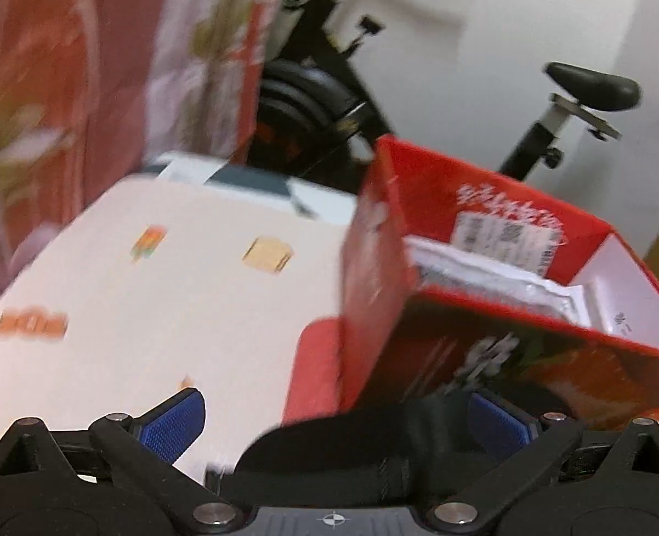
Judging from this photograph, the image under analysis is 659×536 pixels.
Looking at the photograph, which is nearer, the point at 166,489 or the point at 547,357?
the point at 166,489

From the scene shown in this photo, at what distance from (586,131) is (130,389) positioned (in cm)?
130.8

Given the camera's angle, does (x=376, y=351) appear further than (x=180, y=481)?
Yes

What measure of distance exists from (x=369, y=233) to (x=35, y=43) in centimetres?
29.7

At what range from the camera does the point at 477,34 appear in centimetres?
95.4

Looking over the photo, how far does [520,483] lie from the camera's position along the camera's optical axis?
62 mm

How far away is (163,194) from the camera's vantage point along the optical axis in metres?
0.429

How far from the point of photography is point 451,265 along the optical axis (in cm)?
39.8

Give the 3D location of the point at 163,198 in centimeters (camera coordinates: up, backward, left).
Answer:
(7.9, -42.3, 18.3)

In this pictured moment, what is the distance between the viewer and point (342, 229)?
46.3 centimetres

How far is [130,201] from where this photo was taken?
1.322 ft

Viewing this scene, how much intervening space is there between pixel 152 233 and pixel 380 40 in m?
0.932

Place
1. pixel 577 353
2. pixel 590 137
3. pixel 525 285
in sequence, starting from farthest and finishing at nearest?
pixel 590 137 > pixel 525 285 > pixel 577 353

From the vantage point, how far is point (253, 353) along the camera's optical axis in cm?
29.3

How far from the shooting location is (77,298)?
282 mm

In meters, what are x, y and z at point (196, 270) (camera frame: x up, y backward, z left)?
(-0.001, -0.347, 0.117)

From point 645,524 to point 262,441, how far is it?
8.19 inches

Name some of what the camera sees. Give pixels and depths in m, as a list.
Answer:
- red-and-white curtain [41, 90]: 0.234 m
